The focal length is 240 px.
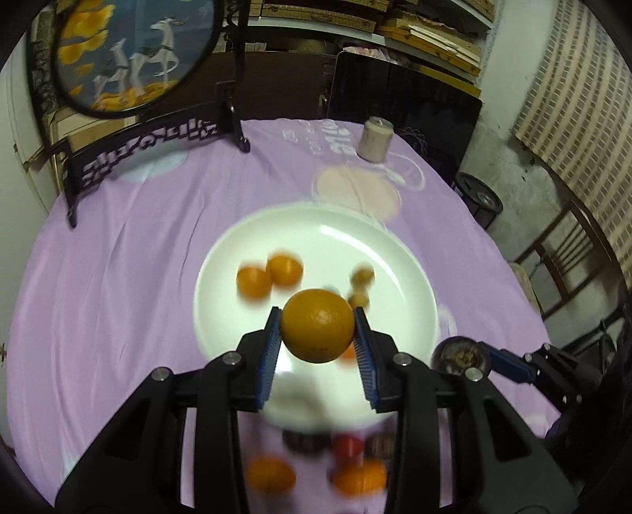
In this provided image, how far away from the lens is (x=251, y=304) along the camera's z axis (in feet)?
0.80

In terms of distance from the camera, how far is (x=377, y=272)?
0.967ft

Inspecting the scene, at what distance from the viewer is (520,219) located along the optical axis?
1.08 meters

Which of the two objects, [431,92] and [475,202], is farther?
[475,202]

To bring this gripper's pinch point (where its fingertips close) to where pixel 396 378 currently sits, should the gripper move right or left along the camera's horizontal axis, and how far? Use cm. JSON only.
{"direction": "right", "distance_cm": 2.8}

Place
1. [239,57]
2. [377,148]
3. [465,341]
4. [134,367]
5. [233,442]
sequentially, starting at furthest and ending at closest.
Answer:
[377,148], [239,57], [134,367], [465,341], [233,442]

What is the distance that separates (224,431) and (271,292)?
0.21m

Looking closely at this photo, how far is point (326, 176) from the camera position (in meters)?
0.42

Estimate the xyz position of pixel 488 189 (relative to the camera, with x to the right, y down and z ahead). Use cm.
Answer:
(109.8, -38.9, 122.4)

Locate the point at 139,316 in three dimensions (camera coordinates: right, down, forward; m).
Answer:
(-0.193, 0.071, 0.206)

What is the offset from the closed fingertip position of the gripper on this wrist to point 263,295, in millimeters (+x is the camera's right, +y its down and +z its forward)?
(-53, 9, 106)

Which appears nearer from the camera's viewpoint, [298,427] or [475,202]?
[298,427]

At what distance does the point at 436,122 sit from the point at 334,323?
1437mm

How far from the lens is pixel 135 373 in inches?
6.63

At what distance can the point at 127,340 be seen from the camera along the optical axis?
187 millimetres

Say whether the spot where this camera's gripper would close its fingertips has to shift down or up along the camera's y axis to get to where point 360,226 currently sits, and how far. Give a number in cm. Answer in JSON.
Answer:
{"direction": "up", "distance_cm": 6.7}

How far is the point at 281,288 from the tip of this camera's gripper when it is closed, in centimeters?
13.5

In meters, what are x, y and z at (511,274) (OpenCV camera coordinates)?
(0.361, 0.043, 0.341)

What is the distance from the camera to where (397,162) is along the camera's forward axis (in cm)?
51.0

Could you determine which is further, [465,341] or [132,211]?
[132,211]

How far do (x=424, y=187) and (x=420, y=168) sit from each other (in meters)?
0.09

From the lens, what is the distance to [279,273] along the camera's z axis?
0.24m

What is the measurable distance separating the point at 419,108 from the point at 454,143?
379 mm

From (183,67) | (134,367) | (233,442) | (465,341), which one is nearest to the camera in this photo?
(233,442)

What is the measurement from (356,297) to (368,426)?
136 mm

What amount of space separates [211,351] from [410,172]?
0.50 meters

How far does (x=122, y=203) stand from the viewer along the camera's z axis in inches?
11.96
